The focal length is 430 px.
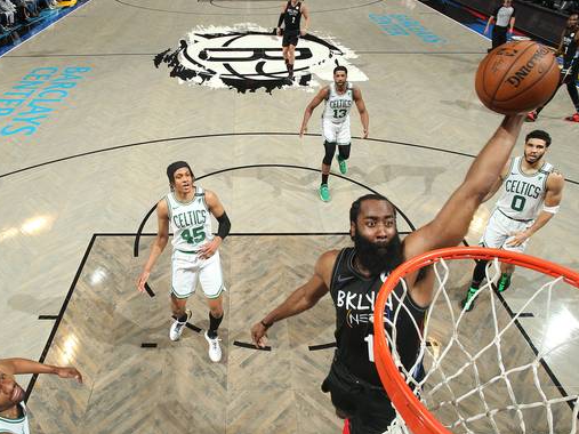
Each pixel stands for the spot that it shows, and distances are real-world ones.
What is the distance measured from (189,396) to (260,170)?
153 inches

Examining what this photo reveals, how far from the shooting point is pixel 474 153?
290 inches

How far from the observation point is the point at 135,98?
9242 millimetres

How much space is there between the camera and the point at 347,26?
14533mm

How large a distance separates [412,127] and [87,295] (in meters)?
6.32

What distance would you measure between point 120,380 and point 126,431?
48cm

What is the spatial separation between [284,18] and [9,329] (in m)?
8.50

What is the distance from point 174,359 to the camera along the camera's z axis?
3.91 metres

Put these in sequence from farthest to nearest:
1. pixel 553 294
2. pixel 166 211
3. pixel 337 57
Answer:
pixel 337 57
pixel 553 294
pixel 166 211

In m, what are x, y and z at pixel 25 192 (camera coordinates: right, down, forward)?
(-3.87, -0.35, 6.20)

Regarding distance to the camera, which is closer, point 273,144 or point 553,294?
point 553,294

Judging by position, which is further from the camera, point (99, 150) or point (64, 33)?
point (64, 33)

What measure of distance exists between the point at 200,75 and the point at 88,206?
5656 millimetres

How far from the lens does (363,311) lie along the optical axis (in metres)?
2.31

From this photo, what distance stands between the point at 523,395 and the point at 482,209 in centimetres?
286

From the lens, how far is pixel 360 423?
8.46 ft

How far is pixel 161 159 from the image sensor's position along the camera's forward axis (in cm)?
701

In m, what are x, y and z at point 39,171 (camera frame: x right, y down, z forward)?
(-3.93, -0.70, 6.66)

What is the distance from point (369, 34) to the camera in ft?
44.9

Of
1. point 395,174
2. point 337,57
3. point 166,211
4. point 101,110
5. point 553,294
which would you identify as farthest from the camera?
point 337,57

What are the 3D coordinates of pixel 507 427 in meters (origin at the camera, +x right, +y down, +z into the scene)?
(1.72, 1.66, 3.41)

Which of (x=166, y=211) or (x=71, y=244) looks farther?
(x=71, y=244)

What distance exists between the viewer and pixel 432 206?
6.03 metres
